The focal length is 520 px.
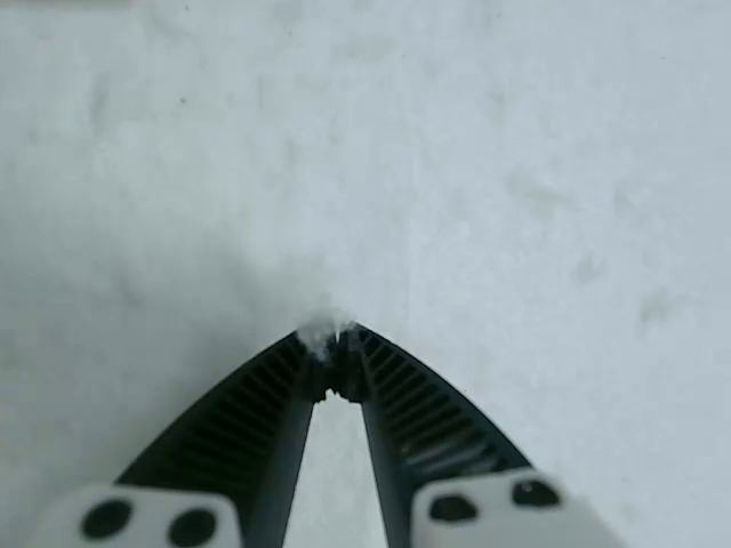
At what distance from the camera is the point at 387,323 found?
0.168 m

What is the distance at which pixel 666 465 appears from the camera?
20.1 centimetres

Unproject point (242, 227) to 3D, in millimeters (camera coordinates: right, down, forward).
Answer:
(-35, -12, 156)

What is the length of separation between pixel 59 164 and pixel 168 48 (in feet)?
0.148

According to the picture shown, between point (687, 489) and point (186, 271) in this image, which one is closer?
point (186, 271)

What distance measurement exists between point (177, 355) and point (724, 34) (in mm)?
251

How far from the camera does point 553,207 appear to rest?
0.616 ft

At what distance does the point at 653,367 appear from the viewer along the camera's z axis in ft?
0.654

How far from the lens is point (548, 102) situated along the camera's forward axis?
0.189 metres

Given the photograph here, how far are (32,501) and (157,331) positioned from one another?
5.4cm

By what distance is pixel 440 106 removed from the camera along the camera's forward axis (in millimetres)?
176

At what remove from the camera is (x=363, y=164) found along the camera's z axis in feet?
0.548

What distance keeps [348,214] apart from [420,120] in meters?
0.041

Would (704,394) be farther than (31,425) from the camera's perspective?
Yes

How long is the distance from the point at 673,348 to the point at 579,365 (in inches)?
1.74

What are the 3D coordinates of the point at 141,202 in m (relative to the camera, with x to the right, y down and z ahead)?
(-0.062, -0.018, 0.147)

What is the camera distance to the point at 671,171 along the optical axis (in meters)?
0.204

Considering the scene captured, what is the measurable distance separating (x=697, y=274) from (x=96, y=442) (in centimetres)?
22.2

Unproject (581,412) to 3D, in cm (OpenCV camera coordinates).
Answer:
(8.1, 5.3, 18.8)

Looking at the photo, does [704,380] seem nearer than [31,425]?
No

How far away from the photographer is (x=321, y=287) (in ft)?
0.531
